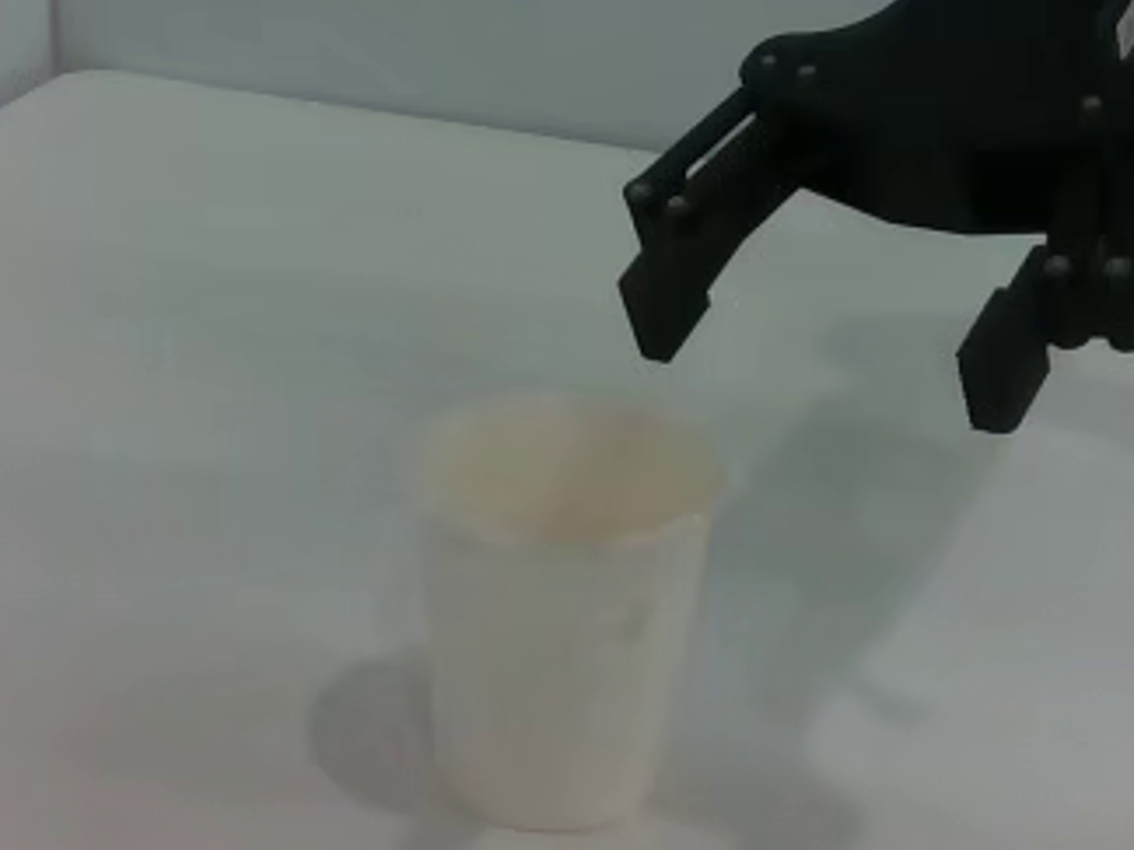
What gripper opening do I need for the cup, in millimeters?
A grasp on the cup requires a jaw opening of about 60 mm.

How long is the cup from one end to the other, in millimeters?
Along its longest axis, the cup measures 100 mm.

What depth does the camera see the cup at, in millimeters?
The estimated depth of the cup from the camera is 457 mm.

